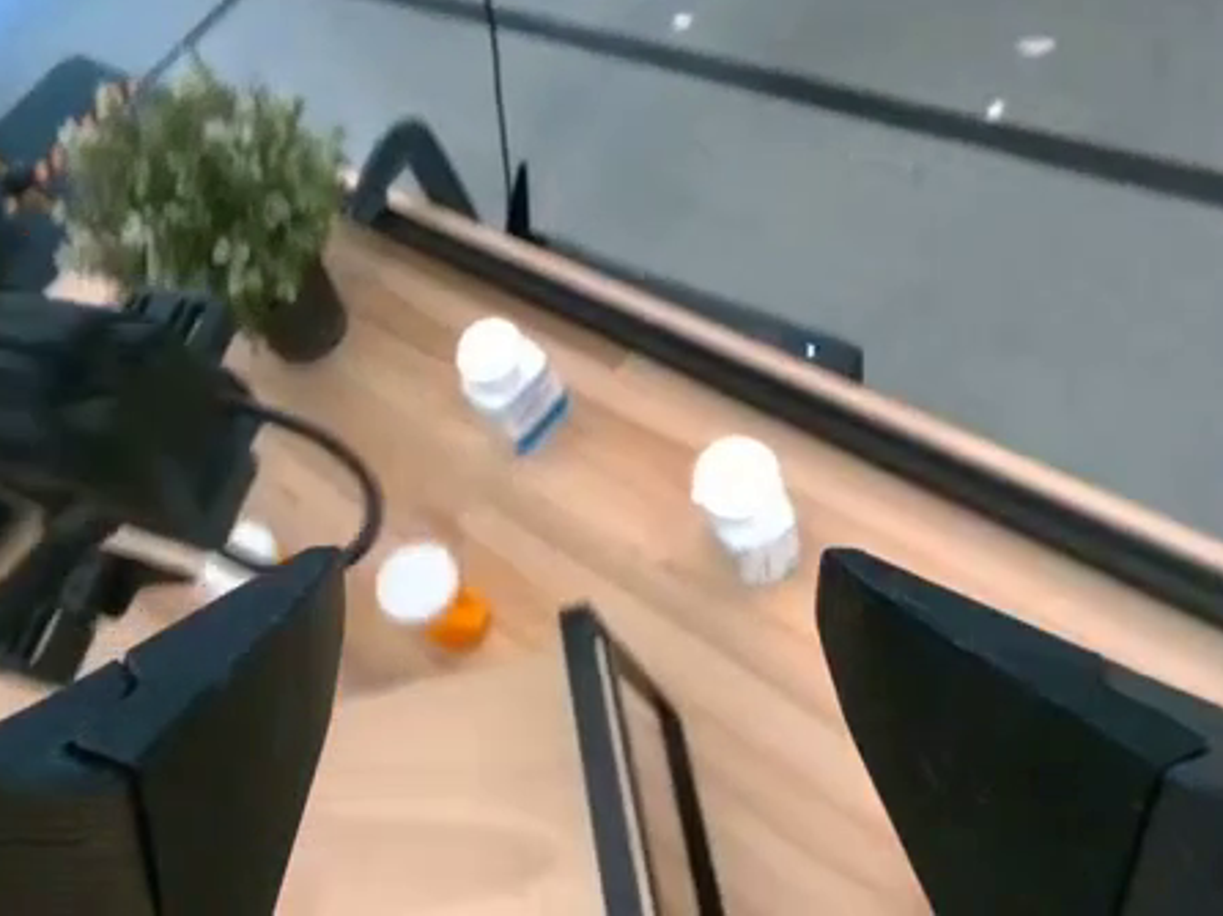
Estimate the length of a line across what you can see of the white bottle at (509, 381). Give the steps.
Real size ≈ 5.1 cm
Edge pixels: (478, 411), (542, 350)
Apparent size = √((542 - 478)² + (411 - 350)²) = 88 px
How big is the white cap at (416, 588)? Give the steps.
Real size ≈ 4.2 cm
Edge pixels: (416, 544), (416, 623)
Apparent size = 623 - 544 = 79 px
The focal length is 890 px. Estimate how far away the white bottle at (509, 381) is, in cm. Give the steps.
Distance = focal length × real size / apparent size = 890 × 5.1 / 88 = 51.6 cm
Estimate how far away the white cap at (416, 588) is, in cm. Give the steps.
Distance = focal length × real size / apparent size = 890 × 4.2 / 79 = 47.3 cm
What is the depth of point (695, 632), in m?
0.474
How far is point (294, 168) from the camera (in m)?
0.530
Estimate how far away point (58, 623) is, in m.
0.361
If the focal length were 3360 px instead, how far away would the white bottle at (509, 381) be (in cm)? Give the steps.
Distance = focal length × real size / apparent size = 3360 × 5.1 / 88 = 194.7 cm
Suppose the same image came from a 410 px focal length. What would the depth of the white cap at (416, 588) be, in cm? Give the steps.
Distance = focal length × real size / apparent size = 410 × 4.2 / 79 = 21.8 cm
